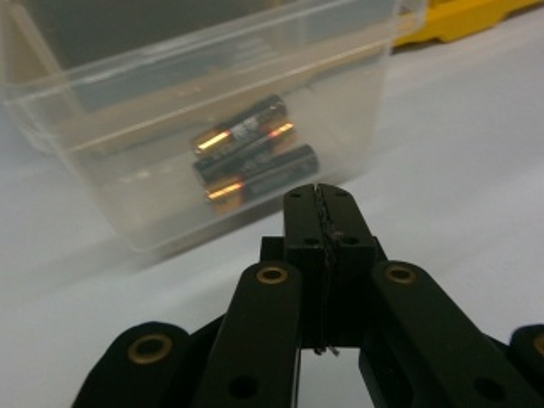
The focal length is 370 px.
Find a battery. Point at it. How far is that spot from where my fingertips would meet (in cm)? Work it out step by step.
Where the fingertips would meet: at (311, 228), depth ~ 11.4 cm
Battery: at (238, 128), depth ~ 12.2 cm
Ahead = object depth - fingertip depth = 12.2 - 11.4 = 0.8 cm
Right of the fingertips ~ -2.3 cm
Down from the fingertips ~ -3.2 cm
Straight-line distance = sqrt(ahead**2 + right**2 + down**2) = sqrt(0.8**2 + (-2.3)**2 + (-3.2)**2) = 4.0 cm
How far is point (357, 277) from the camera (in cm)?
7.1
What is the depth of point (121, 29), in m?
0.186
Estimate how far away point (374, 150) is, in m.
0.206
